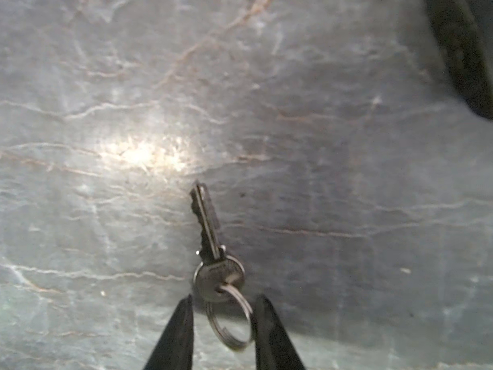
Going by the hand-eye camera, the hand must shift toward the key @ (220, 269) up.
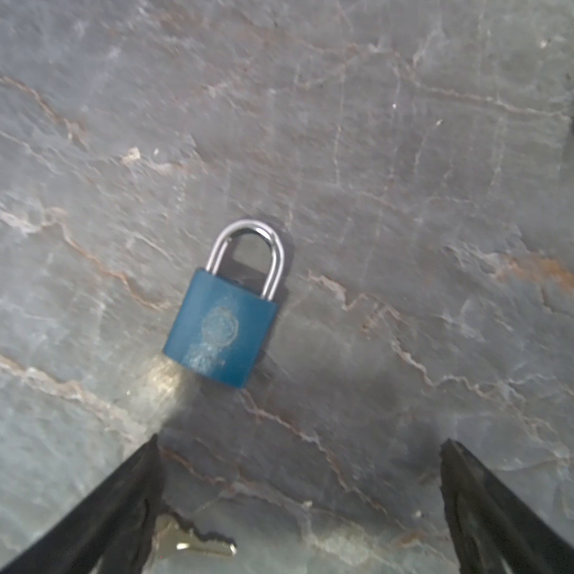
Going by the hand-eye camera, the hand must shift toward the blue padlock @ (224, 319) up.
